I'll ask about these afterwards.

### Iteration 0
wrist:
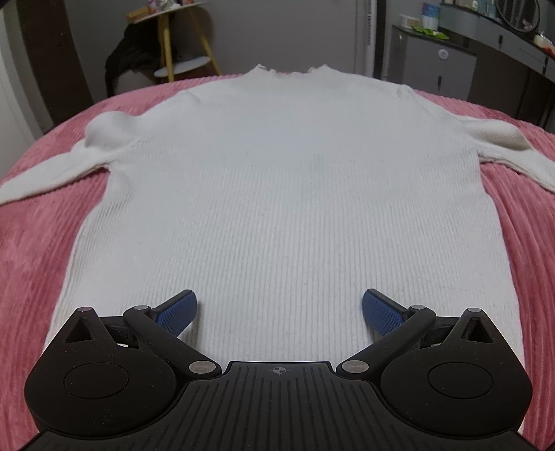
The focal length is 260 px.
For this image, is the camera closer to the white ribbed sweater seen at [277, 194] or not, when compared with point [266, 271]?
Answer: no
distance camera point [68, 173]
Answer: 265 mm
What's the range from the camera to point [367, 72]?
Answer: 1256 mm

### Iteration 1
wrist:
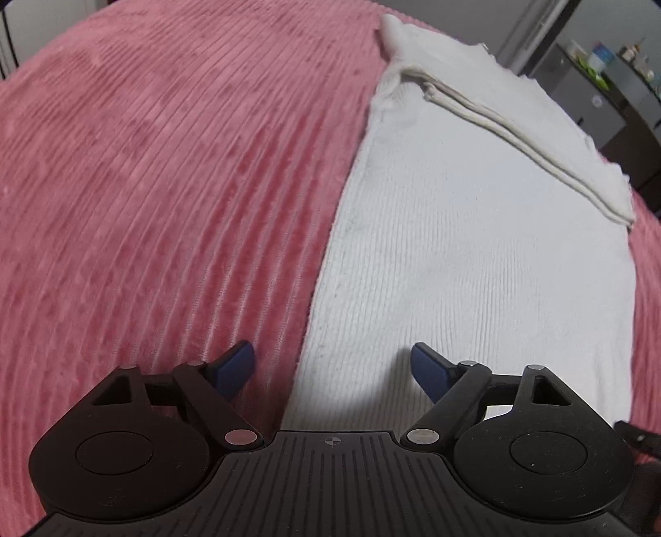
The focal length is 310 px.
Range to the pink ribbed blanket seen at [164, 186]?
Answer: 171 mm
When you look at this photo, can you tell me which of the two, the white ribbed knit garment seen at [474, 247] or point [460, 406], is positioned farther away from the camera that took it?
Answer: the white ribbed knit garment seen at [474, 247]
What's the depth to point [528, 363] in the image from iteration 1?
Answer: 175 mm

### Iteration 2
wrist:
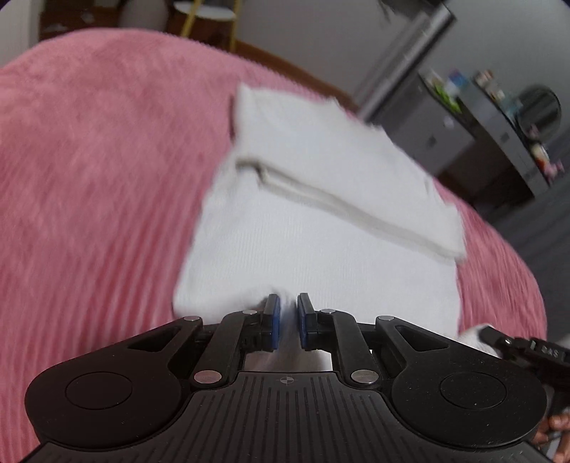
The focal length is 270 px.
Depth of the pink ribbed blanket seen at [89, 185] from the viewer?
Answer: 202 mm

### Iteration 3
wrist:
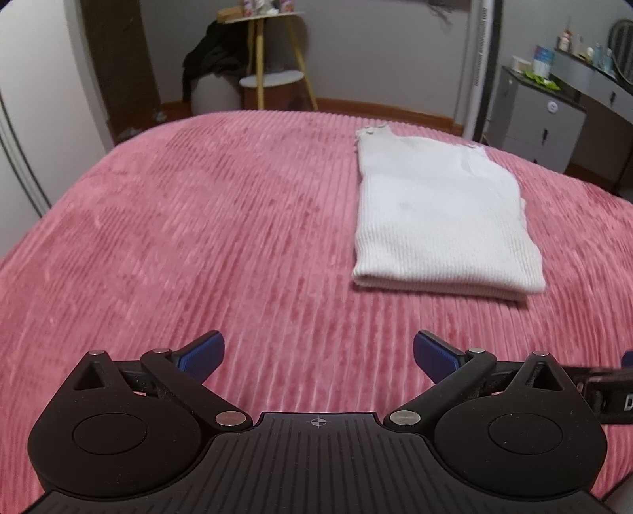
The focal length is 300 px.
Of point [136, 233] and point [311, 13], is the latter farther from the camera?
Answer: yes
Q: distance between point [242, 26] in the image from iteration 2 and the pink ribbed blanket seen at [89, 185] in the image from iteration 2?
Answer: 1817 mm
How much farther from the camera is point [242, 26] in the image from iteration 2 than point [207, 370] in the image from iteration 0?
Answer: 1316 mm
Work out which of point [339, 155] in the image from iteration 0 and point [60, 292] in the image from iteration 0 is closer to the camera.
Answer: point [60, 292] in the image from iteration 0
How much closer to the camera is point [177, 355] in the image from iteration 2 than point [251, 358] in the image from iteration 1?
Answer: 61 mm
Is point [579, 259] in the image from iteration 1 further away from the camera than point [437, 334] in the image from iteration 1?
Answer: yes
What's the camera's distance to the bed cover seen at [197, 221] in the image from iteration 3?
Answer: 365 mm
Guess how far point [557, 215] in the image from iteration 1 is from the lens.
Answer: 249 mm
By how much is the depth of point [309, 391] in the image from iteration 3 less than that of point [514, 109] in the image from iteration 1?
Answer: 84 mm
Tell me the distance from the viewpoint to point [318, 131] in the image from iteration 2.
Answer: 395 mm
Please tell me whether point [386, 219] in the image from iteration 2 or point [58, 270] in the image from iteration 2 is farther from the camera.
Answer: point [386, 219] in the image from iteration 2
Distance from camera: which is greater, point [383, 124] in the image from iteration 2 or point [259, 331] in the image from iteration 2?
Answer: point [383, 124] in the image from iteration 2
